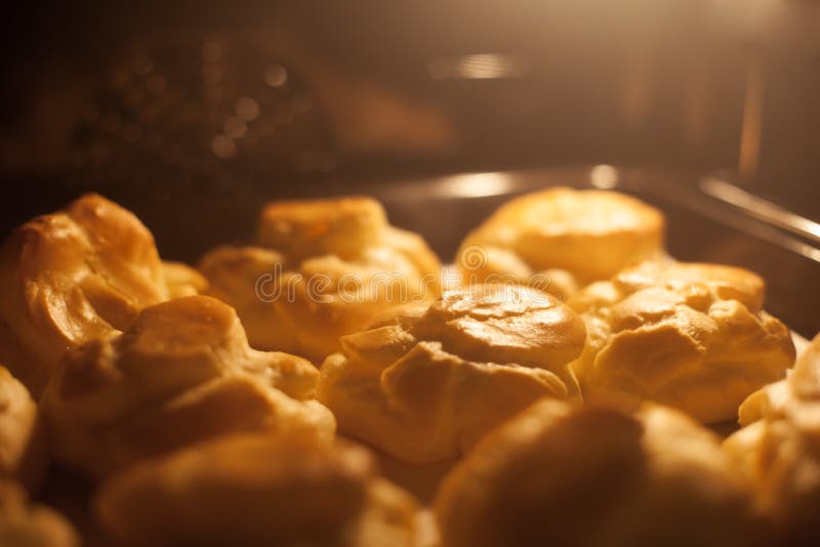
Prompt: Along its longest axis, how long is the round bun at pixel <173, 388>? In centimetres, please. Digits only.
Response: 6.5

